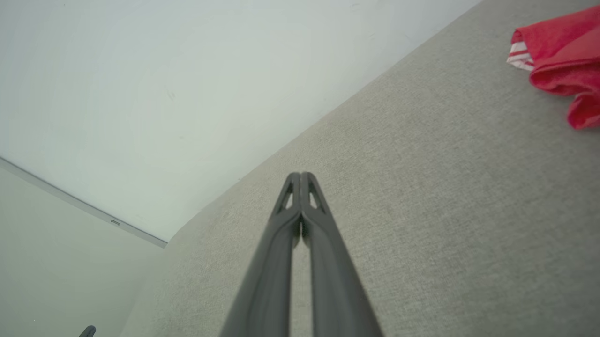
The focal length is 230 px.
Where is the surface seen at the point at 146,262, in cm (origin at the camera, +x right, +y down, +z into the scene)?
(-70.4, 45.8, 103.9)

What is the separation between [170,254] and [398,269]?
632 millimetres

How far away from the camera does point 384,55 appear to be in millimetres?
532

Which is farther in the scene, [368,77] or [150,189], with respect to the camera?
[150,189]

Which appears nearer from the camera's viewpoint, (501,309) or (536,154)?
(501,309)

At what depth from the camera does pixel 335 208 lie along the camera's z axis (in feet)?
0.835

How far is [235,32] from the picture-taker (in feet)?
1.716

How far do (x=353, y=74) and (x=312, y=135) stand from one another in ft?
0.782

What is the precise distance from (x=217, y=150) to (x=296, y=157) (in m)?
0.400

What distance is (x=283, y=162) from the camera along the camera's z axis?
1.475 feet

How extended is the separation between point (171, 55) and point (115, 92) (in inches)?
8.90

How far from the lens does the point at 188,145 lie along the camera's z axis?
28.49 inches

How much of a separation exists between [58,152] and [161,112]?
1.494 ft

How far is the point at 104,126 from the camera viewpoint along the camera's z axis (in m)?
0.699

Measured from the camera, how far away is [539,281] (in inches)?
4.70

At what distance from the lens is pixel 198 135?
0.699 metres

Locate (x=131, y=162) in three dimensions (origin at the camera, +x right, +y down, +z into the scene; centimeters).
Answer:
(-58.2, -0.9, 78.2)

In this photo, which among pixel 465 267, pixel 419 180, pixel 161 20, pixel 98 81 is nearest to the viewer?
pixel 465 267

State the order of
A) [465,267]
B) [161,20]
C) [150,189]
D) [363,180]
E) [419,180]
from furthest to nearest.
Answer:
[150,189]
[161,20]
[363,180]
[419,180]
[465,267]

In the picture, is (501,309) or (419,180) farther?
(419,180)

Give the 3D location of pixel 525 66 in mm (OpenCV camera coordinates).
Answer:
(207, -90, 197)

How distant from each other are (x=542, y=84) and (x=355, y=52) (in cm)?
42.4

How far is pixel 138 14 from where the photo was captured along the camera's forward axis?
50.9 cm
